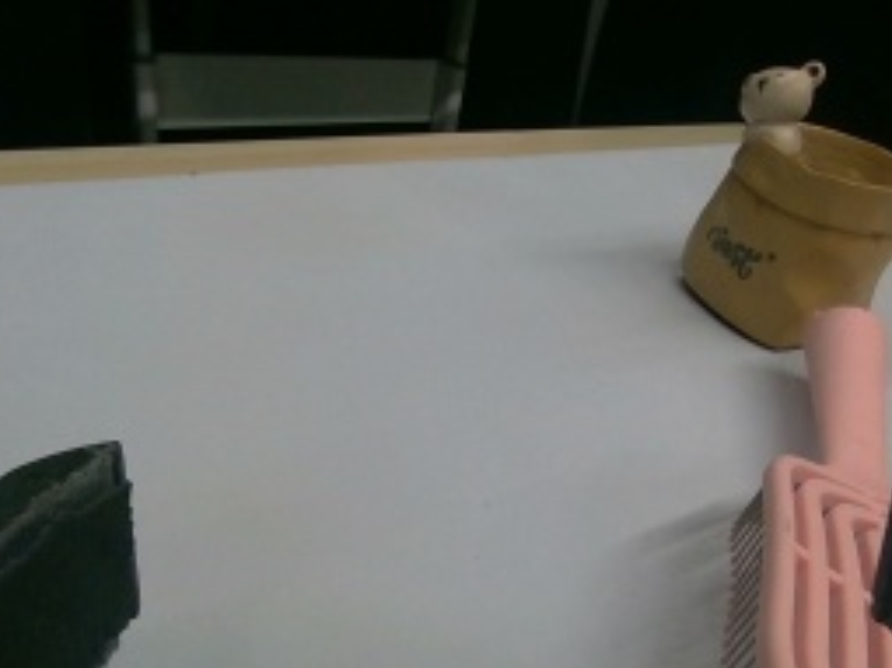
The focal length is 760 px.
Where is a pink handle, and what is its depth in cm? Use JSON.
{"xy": [848, 334], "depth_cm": 28.5}
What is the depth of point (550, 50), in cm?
197.1
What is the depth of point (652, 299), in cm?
35.6
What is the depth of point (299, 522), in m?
0.212
